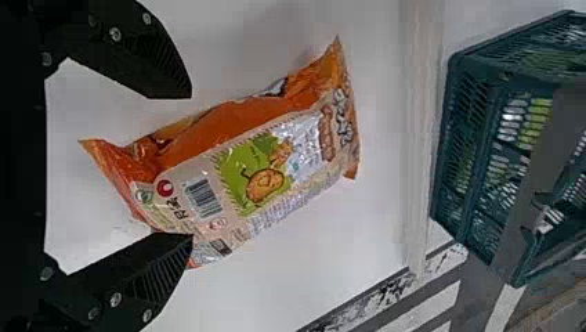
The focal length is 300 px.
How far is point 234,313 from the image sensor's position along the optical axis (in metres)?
0.45

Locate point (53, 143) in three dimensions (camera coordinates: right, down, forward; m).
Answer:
(-0.193, -0.017, 0.235)

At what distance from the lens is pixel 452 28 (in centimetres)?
34.2

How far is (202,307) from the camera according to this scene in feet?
1.36

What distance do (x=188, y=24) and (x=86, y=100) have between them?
98mm

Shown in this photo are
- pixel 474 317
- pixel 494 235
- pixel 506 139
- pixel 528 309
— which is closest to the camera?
pixel 506 139

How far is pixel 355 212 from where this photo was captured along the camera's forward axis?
1.457ft

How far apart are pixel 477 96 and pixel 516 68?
0.05m

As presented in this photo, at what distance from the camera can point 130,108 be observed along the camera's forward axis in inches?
9.66

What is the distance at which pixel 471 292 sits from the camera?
330.2 centimetres

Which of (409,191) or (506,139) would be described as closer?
(506,139)

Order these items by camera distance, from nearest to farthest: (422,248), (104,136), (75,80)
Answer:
(75,80) → (104,136) → (422,248)

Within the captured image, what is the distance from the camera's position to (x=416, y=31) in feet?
0.98

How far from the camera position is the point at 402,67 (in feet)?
1.12

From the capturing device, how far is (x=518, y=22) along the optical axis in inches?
14.83

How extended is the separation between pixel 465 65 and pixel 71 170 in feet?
1.37

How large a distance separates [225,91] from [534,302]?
6498 mm

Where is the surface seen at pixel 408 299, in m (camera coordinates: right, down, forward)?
(0.995, 1.213, 2.685)

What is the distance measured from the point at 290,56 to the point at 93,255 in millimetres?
279

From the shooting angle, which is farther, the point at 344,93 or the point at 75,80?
the point at 344,93

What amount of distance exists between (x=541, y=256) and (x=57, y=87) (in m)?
0.60

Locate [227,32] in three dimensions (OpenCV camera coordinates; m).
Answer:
(-0.058, -0.109, 0.246)

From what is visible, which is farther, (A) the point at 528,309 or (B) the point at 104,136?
(A) the point at 528,309
